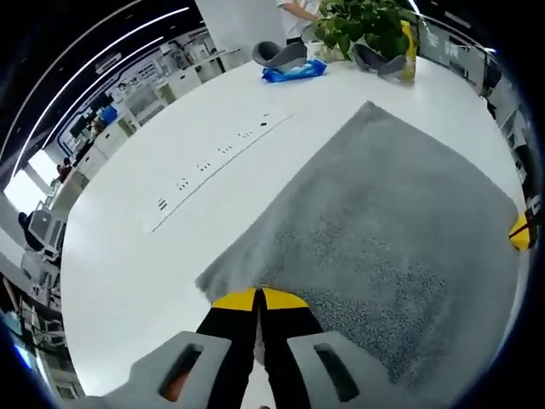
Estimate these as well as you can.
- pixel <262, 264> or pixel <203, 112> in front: pixel <262, 264>
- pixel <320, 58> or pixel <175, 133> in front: pixel <175, 133>
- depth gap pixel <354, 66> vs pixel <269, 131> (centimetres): 14.2
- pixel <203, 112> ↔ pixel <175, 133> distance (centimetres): 9.0
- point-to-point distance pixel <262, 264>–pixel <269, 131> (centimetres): 20.5
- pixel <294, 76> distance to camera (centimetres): 37.6
